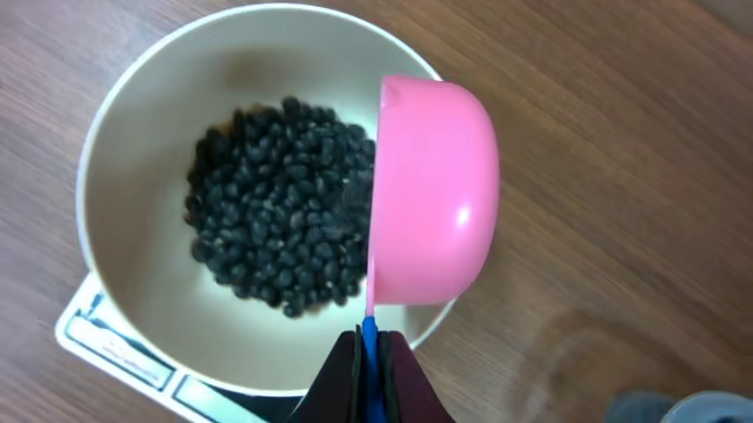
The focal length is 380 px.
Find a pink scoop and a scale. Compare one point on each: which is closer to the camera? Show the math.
Pink scoop: pixel (435, 201), depth ≈ 9.0 cm
Scale: pixel (95, 334), depth ≈ 22.1 cm
Depths: 9.0 < 22.1
Answer: pink scoop
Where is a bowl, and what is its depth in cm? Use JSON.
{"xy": [257, 53], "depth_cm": 18.4}
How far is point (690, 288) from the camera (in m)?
0.29
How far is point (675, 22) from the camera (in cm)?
31.9
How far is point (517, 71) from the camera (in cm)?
29.5
